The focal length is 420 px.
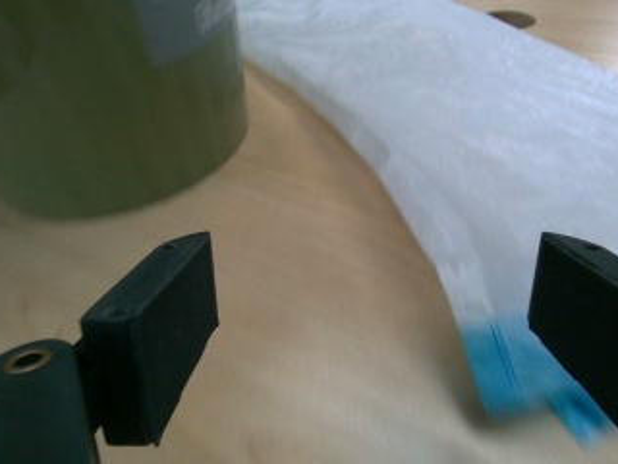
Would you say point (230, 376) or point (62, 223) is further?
point (62, 223)

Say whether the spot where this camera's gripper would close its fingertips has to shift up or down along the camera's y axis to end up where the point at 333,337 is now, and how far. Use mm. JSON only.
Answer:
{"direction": "down", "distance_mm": 35}

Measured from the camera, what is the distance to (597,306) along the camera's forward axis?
76mm

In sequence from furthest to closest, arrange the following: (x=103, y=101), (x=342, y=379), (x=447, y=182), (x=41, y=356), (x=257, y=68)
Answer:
1. (x=257, y=68)
2. (x=447, y=182)
3. (x=103, y=101)
4. (x=342, y=379)
5. (x=41, y=356)

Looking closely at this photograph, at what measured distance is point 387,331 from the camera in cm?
16.4

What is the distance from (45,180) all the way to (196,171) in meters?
0.072

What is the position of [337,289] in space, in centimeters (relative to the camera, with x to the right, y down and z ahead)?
(1.2, 2.5, 18.2)

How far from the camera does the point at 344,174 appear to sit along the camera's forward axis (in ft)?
0.780

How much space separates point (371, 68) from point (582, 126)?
157 mm

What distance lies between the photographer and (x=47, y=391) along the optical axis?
0.059m

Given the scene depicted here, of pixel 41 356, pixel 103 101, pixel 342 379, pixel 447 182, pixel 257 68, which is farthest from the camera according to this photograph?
pixel 257 68

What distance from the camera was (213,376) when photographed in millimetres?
160

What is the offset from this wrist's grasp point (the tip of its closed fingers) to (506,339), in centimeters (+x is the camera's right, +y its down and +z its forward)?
(4.9, 2.9, 2.3)

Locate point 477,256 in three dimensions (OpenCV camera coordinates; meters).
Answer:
(0.062, 0.009, 0.149)

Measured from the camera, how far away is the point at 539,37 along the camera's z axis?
34.4 cm

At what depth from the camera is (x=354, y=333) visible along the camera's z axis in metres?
0.166

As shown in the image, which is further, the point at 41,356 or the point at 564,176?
the point at 564,176

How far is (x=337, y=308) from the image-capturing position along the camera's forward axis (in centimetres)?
17.5

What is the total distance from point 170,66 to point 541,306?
0.593 feet

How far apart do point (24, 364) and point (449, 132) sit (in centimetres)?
24.5

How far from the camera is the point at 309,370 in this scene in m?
0.157

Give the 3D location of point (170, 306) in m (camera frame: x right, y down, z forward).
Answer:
(-0.025, 0.014, 0.079)

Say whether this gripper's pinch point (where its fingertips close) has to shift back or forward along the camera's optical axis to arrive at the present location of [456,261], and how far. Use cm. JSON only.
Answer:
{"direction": "forward", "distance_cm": 3.7}

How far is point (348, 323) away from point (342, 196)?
7.9cm

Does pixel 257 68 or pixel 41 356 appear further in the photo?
pixel 257 68

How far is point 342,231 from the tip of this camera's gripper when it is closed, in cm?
9.5

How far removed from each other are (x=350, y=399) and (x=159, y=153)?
15.3 centimetres
